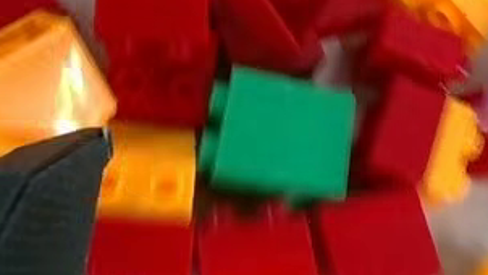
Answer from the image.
Grasp planning: width of the green block seen at (278, 133)?
A) 18 mm
B) 39 mm
B
What's the distance to the green block seen at (278, 133) from the camera position?
A) 168 mm
B) 312 mm
A
